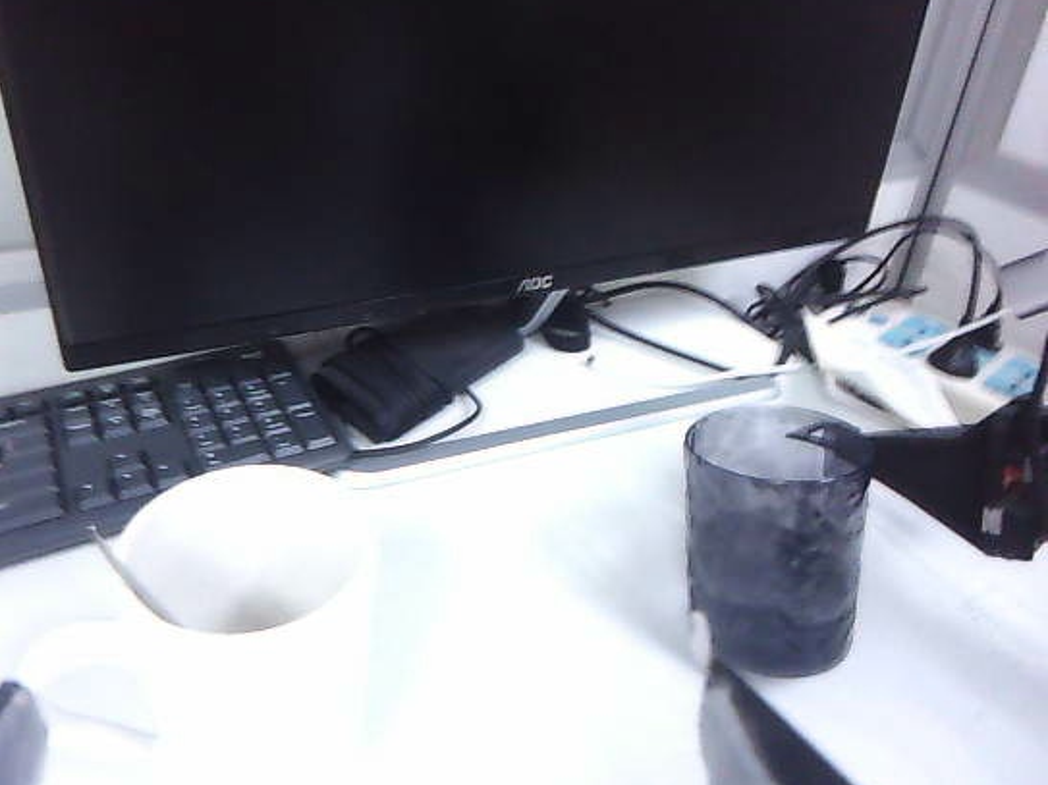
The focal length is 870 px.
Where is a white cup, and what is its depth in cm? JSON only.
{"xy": [257, 556], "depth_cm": 34.3}
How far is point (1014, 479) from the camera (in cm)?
35.7
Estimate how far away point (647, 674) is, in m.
0.405
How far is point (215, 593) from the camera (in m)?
0.341
